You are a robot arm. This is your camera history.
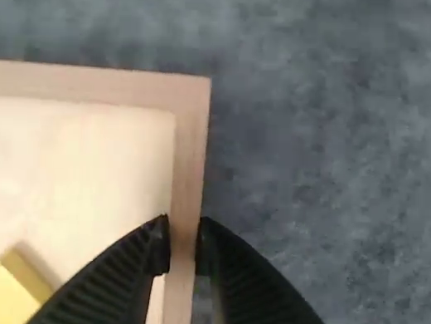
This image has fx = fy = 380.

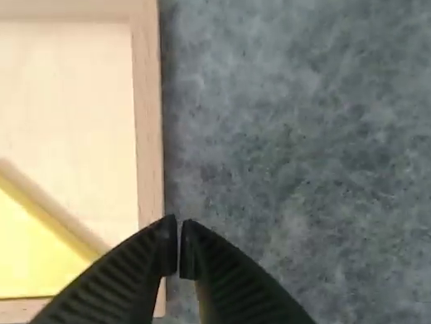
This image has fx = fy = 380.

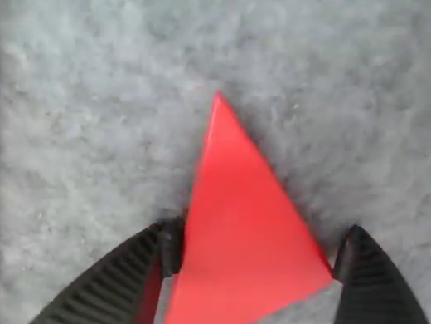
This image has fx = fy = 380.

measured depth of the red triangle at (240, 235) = 112 mm
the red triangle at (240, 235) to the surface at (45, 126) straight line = 64 mm
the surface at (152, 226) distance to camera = 112 mm
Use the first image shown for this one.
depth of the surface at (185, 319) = 128 mm
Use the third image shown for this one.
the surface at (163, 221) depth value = 114 mm
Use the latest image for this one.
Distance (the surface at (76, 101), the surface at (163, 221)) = 43 mm
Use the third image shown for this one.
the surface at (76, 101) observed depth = 101 mm
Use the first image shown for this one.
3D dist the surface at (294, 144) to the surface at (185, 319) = 72 mm
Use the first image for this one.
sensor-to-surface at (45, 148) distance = 124 mm
